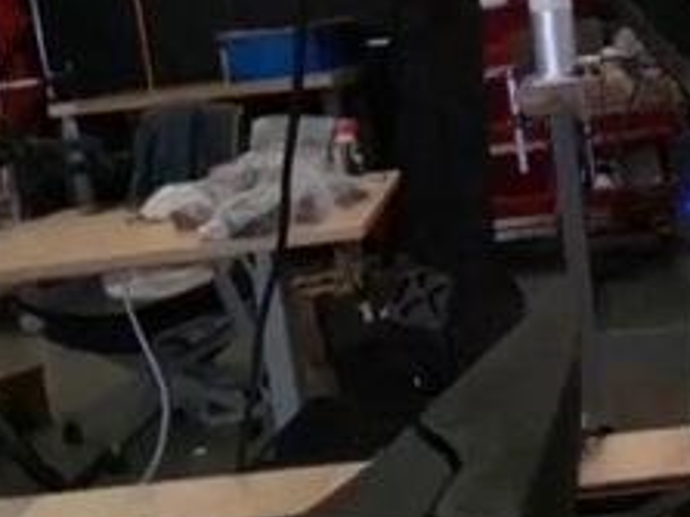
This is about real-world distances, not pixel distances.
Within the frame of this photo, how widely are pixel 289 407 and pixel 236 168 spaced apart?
2.145 ft

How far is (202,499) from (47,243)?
1.83m

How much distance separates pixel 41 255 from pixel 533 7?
1.24 m

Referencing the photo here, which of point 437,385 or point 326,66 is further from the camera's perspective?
point 326,66

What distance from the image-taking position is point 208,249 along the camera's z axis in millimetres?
2197

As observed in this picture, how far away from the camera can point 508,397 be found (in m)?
0.08

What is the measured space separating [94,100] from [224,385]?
2.08 meters

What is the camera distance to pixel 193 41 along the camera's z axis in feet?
15.51

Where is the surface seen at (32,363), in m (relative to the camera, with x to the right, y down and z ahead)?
(-0.958, 0.324, 3.485)

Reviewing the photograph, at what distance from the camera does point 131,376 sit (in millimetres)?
3503

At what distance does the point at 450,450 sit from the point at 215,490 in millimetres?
734

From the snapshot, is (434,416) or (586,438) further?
(586,438)

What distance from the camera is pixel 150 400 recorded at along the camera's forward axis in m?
3.30

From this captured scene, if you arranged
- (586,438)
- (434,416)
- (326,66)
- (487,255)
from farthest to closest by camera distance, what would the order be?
(326,66)
(586,438)
(487,255)
(434,416)

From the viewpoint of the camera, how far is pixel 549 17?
2329mm

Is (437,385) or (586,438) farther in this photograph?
(586,438)

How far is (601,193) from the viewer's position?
3526 millimetres

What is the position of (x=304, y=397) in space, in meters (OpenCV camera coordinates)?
(-0.090, 0.362, 2.750)

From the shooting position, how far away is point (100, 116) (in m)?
4.46

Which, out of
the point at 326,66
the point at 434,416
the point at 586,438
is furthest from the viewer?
the point at 326,66

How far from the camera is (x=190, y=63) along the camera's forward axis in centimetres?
473.5

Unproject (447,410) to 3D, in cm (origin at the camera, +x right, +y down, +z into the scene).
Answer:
(0.8, 1.2, 8.0)

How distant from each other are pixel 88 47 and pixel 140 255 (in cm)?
280.2
